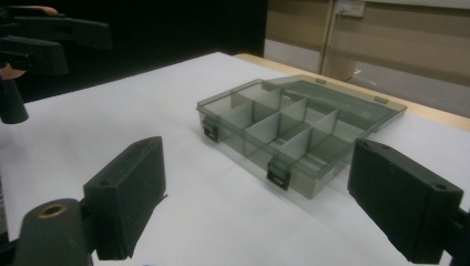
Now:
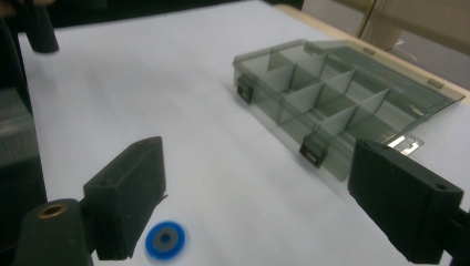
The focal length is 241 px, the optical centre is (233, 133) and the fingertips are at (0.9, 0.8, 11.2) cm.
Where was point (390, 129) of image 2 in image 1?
[348, 144]
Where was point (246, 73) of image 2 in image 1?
[209, 115]
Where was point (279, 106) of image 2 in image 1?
[242, 140]
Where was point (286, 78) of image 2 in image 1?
[247, 114]
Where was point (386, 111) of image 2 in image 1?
[341, 129]
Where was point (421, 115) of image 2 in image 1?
[370, 128]
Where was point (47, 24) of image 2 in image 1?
[14, 95]
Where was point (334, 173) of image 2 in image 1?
[301, 192]
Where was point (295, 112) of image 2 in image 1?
[258, 143]
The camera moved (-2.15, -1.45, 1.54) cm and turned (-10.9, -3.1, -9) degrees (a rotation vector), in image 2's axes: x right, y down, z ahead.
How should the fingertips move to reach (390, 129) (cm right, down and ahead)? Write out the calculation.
Match in image 1: (348, 144)
Lens distortion: small
With the camera's turn undone = (348, 144) rotated by (10.9, 3.1, 9) degrees = (365, 117)
Shift in x = 365 − 390 = -25 px
Pixels from centre = 365 − 233 = 132 px
Depth = (focal length × move right − pixels from centre × move ahead) / shift = (241 × (-2.15) − 132 × 1.54) / (-25) = (-518.15 − 203.28) / (-25) = -721.43 / (-25) = 28.9 cm
Right of the camera ≈ 19.0 cm
Down from the camera ≈ -0.6 cm
From the fingertips = (right, down, depth) − fingertips = (19.0, -0.6, 28.9) − (0.9, 0.8, 11.2) = (18.1, -1.4, 17.7) cm
Is that point where the fingertips would close? no
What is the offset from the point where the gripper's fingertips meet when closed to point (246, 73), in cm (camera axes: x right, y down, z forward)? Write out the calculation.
Match in image 1: (209, 115)
Lens distortion: small
With the camera's turn undone = (209, 115) rotated by (10.9, 3.1, 9) degrees = (228, 65)
Shift in x = 228 − 246 = -18 px
Pixels from centre = 228 − 233 = -5 px
Depth = (focal length × move right − pixels from centre × move ahead) / shift = (241 × (-2.15) − (-5) × 1.54) / (-18) = (-518.15 − (-7.7)) / (-18) = -510.45 / (-18) = 28.4 cm
Right of the camera = (x − centre x) × depth / focal length = (246 − 233) × 28.4 / 241 = 1.5 cm
Down from the camera = (y − centre y) × depth / focal length = (73 − 133) × 28.4 / 241 = -7.1 cm
From the fingertips = (right, down, depth) − fingertips = (1.5, -7.1, 28.4) − (0.9, 0.8, 11.2) = (0.6, -7.9, 17.2) cm
Is that point where the fingertips would close? no
